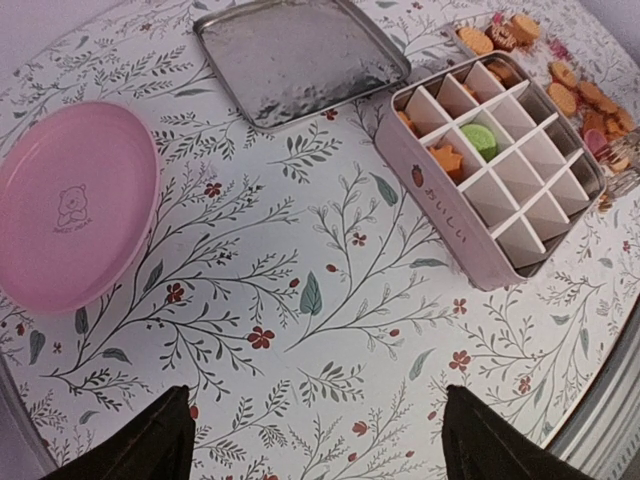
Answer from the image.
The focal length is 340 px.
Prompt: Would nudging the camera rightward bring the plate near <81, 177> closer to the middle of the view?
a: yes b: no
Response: b

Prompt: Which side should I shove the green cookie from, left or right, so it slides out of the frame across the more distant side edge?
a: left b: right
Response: b

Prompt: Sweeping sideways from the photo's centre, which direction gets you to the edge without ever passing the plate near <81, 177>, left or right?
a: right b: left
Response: a

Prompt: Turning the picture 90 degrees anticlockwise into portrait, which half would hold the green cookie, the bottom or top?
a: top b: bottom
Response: a

